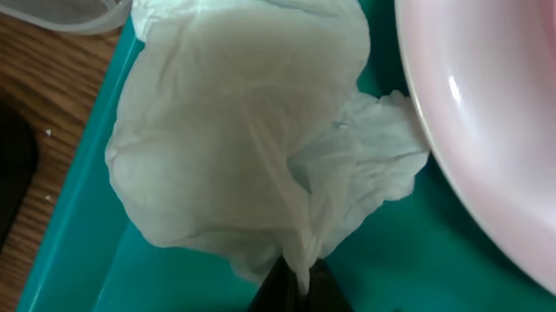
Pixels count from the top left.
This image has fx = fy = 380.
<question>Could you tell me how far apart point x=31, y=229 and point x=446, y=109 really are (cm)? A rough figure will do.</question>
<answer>13 centimeters.</answer>
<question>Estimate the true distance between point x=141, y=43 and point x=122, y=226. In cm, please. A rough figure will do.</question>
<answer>6 centimeters.</answer>
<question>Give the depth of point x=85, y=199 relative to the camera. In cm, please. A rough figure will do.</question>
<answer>11 centimeters.</answer>
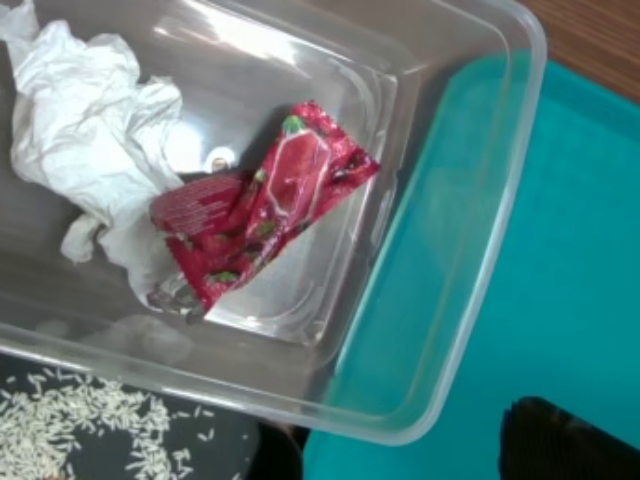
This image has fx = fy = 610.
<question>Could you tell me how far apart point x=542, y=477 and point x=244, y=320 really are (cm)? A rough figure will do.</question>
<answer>25 centimeters.</answer>
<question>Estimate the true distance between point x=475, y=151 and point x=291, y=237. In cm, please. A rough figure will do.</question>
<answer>9 centimeters.</answer>
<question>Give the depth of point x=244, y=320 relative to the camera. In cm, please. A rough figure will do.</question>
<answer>33 centimeters.</answer>
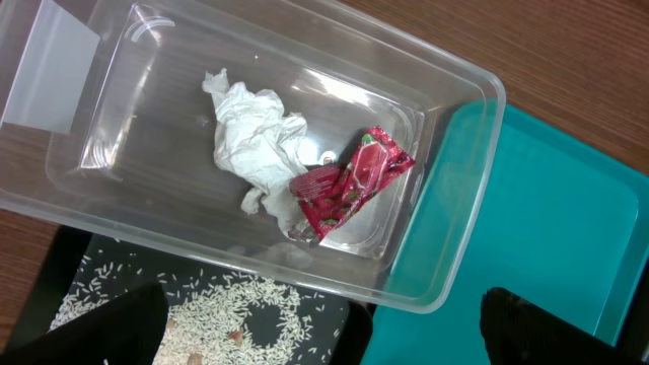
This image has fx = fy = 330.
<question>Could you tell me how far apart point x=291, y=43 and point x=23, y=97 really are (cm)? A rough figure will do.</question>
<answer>20 centimeters.</answer>
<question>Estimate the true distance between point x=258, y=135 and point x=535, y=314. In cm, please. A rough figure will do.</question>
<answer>22 centimeters.</answer>
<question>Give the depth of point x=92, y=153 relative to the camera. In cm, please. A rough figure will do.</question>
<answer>28 centimeters.</answer>
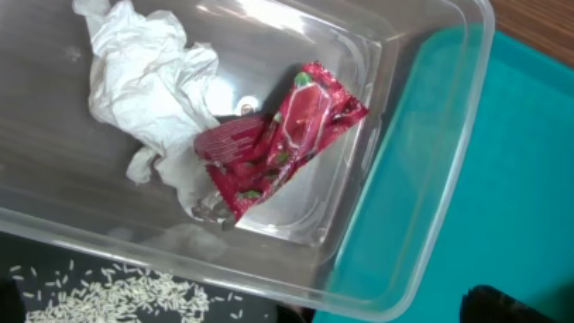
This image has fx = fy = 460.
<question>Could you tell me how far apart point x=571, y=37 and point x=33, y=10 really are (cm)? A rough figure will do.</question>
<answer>42 centimeters.</answer>
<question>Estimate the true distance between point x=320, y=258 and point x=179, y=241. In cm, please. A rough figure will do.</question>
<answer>11 centimeters.</answer>
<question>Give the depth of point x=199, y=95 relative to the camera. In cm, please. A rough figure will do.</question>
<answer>28 centimeters.</answer>
